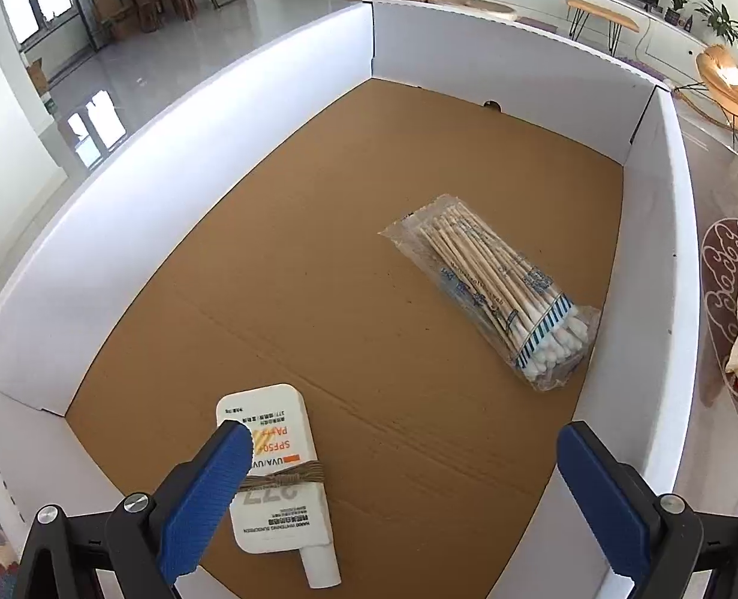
Which one is more distant from the lens: the point at [679, 434] or the point at [195, 213]?
[1] the point at [195, 213] [2] the point at [679, 434]
Answer: [1]
Please determine whether the white-walled cardboard box at [201, 156] is closer to the camera than the white sunscreen tube at [285, 485].
[1] No [2] Yes
Answer: [1]
How much distance separates the camera from the point at [315, 252]?
[1] 367mm [2] 244mm
Answer: [2]
Give me the range from the camera to the point at [623, 360].
[1] 282mm [2] 600mm [3] 1276mm [4] 133mm
Answer: [4]
Has the point at [354, 583] got more than 300mm of space between it and the camera?
[1] No [2] Yes
Answer: [1]
Is distance camera to the point at [380, 563] smaller than 200mm?
[1] Yes [2] No
Answer: [1]
